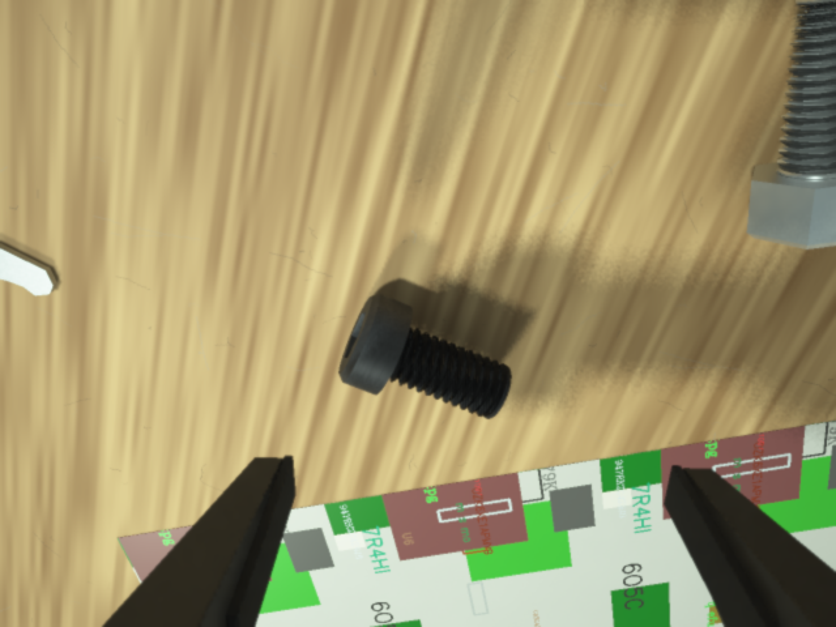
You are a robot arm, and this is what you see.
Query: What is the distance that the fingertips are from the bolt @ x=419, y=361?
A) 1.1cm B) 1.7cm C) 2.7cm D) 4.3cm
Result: D
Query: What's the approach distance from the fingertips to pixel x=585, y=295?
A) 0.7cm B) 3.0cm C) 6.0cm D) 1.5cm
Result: C
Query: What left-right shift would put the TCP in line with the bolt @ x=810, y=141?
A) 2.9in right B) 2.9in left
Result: A
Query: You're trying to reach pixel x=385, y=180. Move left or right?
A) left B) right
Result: A
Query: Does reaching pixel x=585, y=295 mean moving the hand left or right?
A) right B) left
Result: A
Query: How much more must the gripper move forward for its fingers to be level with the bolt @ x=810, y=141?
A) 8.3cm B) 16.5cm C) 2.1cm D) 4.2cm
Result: D
